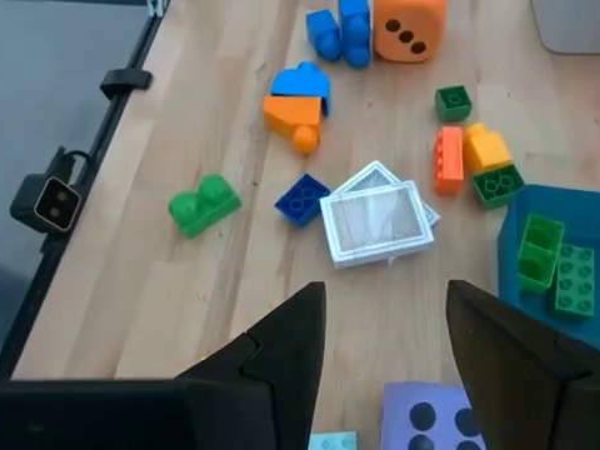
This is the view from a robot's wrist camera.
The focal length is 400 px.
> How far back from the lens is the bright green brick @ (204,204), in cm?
About 39.1 centimetres from the camera.
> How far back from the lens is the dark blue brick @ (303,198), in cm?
About 39.5 centimetres from the camera.
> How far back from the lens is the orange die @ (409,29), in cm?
About 45.2 centimetres from the camera.
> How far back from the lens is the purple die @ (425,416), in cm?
About 25.5 centimetres from the camera.
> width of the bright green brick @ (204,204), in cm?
Maybe 3.5 centimetres.
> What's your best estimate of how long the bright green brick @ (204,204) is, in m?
Somewhere around 0.062 metres.
